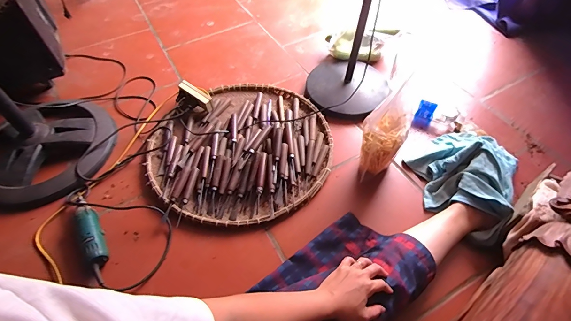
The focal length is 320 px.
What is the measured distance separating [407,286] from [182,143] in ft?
2.30

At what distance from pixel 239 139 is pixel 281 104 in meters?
0.20

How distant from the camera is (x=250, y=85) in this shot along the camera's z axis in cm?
109.6

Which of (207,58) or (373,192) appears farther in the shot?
(207,58)

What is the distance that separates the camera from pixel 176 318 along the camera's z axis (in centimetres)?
29.6

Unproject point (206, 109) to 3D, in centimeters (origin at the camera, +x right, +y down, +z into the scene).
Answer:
(-25.0, -16.2, 101.9)

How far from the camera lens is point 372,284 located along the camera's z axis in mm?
548

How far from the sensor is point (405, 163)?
900 mm

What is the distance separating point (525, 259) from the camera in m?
0.55

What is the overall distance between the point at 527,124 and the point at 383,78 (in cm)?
45.2

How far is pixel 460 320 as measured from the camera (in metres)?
0.55

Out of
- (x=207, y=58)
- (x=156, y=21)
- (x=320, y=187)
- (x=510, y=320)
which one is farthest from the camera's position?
(x=156, y=21)

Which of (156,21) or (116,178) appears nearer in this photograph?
(116,178)

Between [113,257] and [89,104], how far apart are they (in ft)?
1.82

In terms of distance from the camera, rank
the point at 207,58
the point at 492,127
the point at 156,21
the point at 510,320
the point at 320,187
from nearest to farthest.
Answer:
the point at 510,320 < the point at 320,187 < the point at 492,127 < the point at 207,58 < the point at 156,21

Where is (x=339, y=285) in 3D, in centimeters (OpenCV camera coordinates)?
(9.1, 21.1, 54.2)

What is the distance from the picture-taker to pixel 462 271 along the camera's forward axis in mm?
713

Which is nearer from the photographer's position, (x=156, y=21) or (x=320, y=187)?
(x=320, y=187)

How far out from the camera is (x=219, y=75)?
1171 millimetres

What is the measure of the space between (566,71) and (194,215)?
132.8cm

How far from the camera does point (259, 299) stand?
426 mm

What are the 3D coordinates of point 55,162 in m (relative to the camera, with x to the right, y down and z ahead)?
(-0.654, 0.006, 0.909)

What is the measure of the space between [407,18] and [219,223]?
3.637 ft
